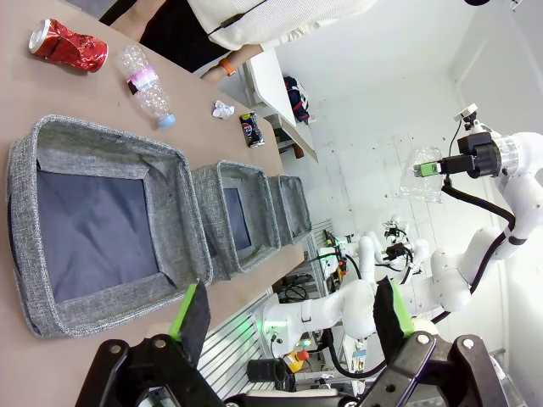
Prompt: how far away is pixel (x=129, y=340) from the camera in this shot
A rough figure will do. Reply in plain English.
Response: Pixel (x=129, y=340) is at a depth of 0.4m.

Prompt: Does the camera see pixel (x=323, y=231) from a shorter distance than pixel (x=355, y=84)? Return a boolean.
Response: True

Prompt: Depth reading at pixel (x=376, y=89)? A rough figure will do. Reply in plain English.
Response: The range from the camera to pixel (x=376, y=89) is 3.5m.

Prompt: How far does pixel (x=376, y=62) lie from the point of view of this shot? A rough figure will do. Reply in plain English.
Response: The z-distance from the camera to pixel (x=376, y=62) is 2.9m.

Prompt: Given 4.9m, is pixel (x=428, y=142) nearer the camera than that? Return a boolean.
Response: True

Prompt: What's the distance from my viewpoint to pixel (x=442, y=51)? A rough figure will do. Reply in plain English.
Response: Pixel (x=442, y=51) sits 2.6m from the camera.

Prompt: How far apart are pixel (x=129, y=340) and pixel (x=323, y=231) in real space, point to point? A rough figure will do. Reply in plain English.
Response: Measured point to point, pixel (x=129, y=340) and pixel (x=323, y=231) are 2.2m apart.

